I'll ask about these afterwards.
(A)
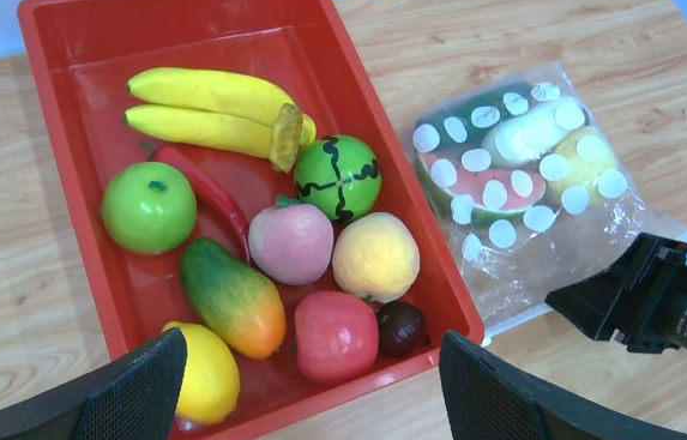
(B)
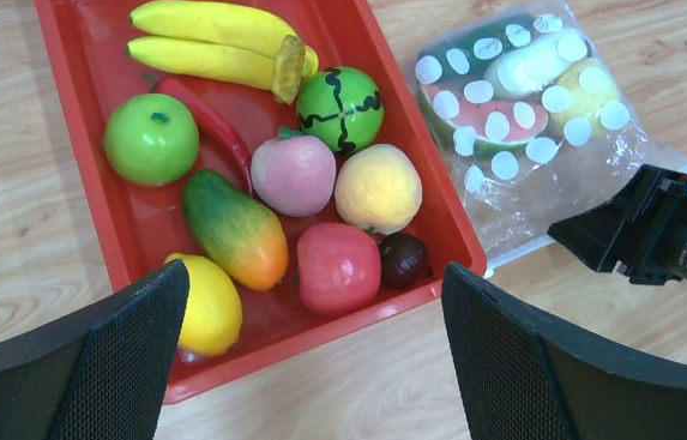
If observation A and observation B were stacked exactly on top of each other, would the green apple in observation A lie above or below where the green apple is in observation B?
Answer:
Below
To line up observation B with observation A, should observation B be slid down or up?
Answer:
Down
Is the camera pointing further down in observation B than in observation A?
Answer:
Yes
